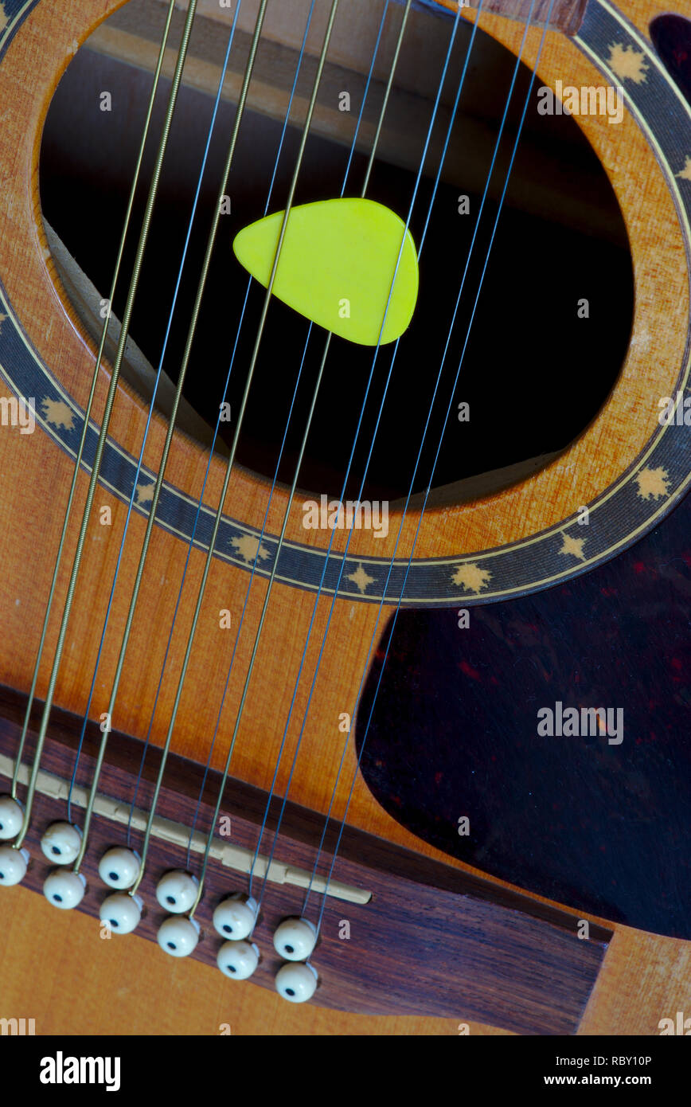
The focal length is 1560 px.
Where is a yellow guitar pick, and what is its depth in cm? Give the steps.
Location: (339, 266)
Opposite edges: (243, 228), (416, 299)
Apparent span = √((416 - 243)² + (299 - 228)²) = 187 px
Real span ≈ 3.0 cm
Depth = focal length × real span / apparent span = 1560 × 3.0 / 187 = 25.0 cm
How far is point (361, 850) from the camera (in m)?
0.271
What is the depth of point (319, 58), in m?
0.269
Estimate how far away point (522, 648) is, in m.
0.263
